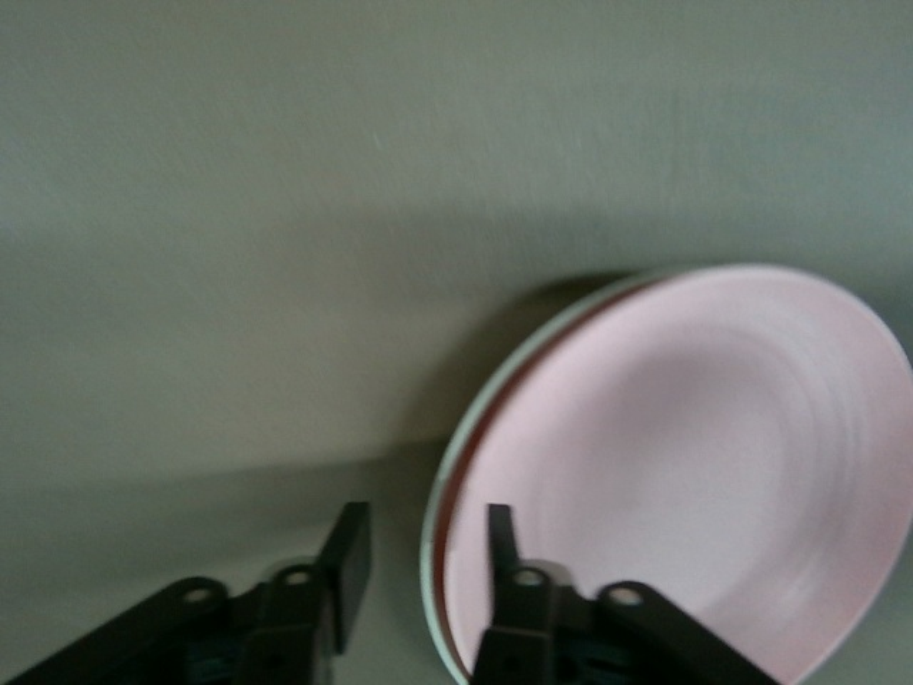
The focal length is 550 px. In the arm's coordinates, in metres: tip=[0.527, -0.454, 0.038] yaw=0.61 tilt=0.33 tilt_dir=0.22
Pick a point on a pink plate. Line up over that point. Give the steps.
Pink plate: at (699, 435)
Where the gripper would land: (401, 501)
Gap right in the picture ≈ 0.117 m
Gap up in the picture ≈ 0.014 m
Picture right, in the arm's axes = (cos(yaw), sin(yaw)) = (cos(0.61), sin(0.61)) = (0.820, 0.573)
Picture up, in the arm's axes = (-sin(yaw), cos(yaw)) = (-0.573, 0.820)
Move = gap right × picture right + gap up × picture up = 0.117 × (0.820, 0.573) + 0.014 × (-0.573, 0.820) = (0.088, 0.079) m
New position = tip + move = (0.527, -0.454) + (0.088, 0.079) = (0.615, -0.375) m
Distance to move = √(0.088² + 0.079²) = 0.118 m
Lined up before moving (within 0.02 m)? 0.118 ≥ 0.02, so no
